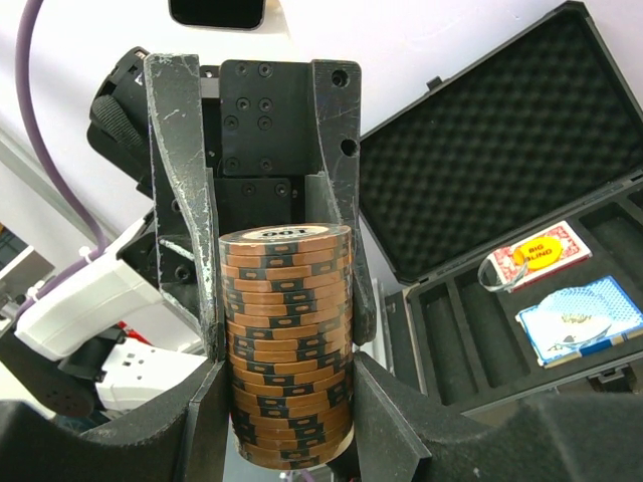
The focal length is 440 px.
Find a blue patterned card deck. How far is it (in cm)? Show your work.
Position in the image: (585, 318)
Edges: (571, 288), (594, 352)
Size in pixels = sqrt((594 - 571)^2 + (352 - 288)^2) = 68 px
Real size ≈ 6.4 cm
Distance = focal length * real size / size in pixels = 440 * 6.4 / 68 = 41.4 cm
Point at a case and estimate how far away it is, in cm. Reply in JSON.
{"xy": [523, 150], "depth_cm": 52.6}
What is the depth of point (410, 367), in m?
0.57
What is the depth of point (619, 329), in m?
0.37
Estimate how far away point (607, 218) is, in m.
0.49
